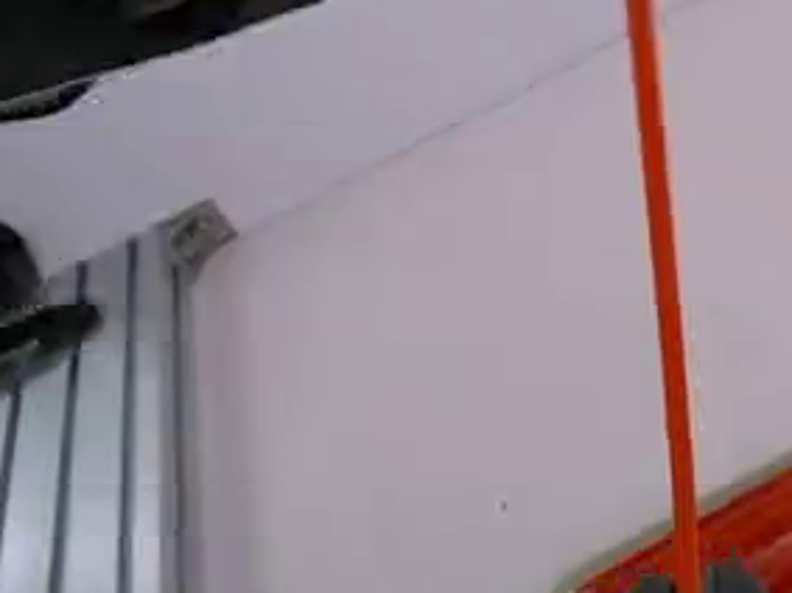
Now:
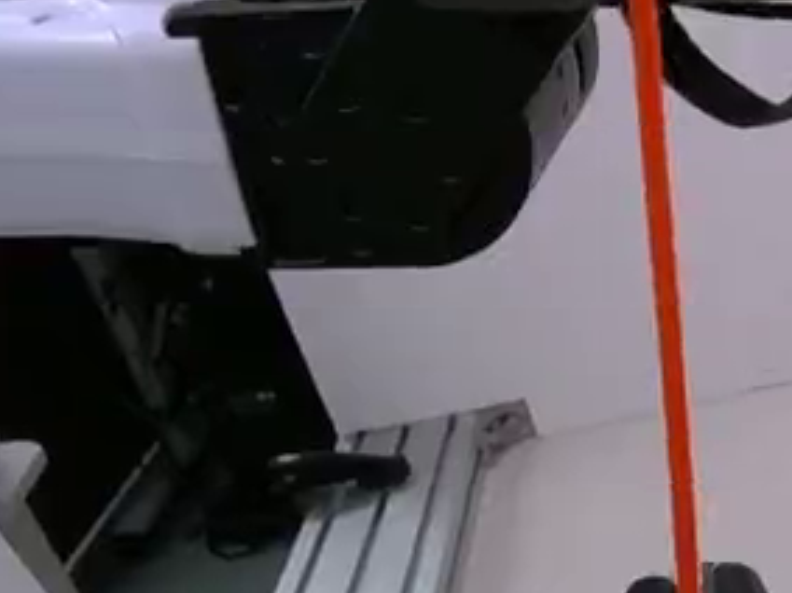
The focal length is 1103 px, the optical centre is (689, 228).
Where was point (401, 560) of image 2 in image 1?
[114, 410]
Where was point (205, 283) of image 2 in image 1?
out of view
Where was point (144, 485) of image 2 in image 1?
out of view
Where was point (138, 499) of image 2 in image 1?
out of view
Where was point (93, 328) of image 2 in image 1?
out of view
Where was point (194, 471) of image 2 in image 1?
out of view
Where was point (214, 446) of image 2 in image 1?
out of view
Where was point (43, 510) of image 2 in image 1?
out of view
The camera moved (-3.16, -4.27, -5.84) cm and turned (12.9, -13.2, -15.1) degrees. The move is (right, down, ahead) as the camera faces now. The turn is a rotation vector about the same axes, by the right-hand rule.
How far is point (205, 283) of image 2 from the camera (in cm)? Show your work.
Match in image 1: out of view, so can't triangulate
Depth ≈ 192.5 cm
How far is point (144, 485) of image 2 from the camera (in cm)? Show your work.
Match in image 1: out of view, so can't triangulate
Depth ≈ 222.7 cm
